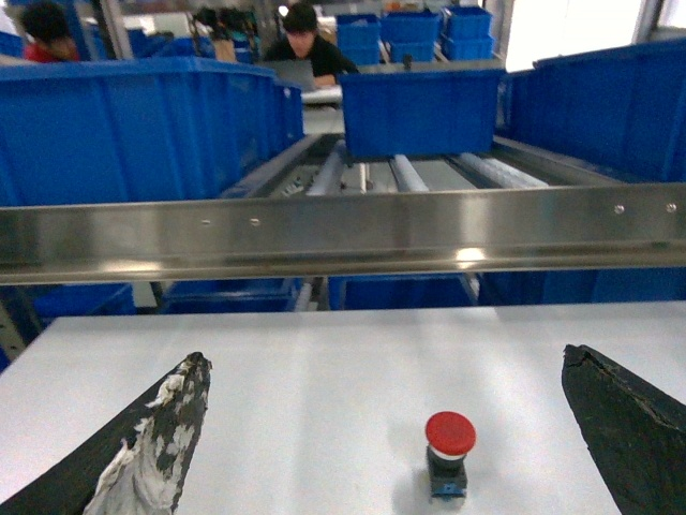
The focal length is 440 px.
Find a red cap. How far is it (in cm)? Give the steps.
Location: (451, 433)
Edge pixels: (426, 433), (475, 433)
Apparent size = 475 - 426 = 49 px
True size: about 3.7 cm
Depth = focal length * true size / apparent size = 440 * 3.7 / 49 = 33.2 cm
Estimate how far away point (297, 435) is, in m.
0.42
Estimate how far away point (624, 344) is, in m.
0.52
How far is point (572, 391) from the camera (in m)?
0.10
